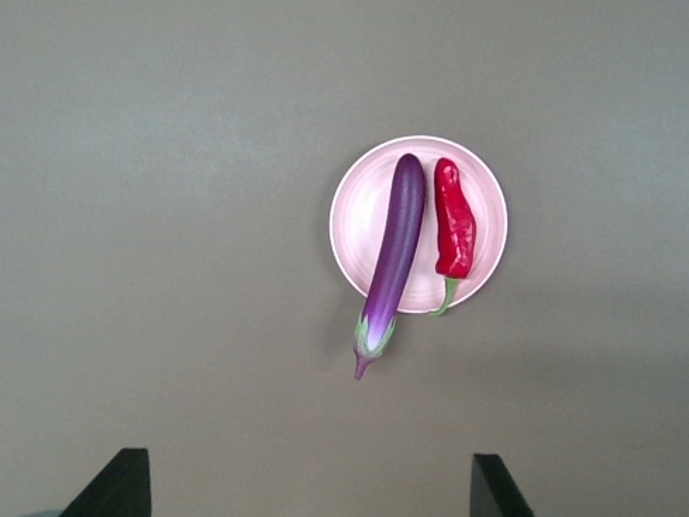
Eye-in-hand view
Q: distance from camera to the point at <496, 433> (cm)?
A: about 65.5 cm
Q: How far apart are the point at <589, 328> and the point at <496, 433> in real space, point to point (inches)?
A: about 6.6 in
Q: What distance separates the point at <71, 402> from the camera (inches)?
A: about 26.8 in
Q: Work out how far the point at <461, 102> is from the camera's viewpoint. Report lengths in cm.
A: about 62.3 cm
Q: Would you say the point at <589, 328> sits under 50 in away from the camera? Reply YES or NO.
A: YES
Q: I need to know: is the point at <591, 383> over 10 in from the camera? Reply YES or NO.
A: YES
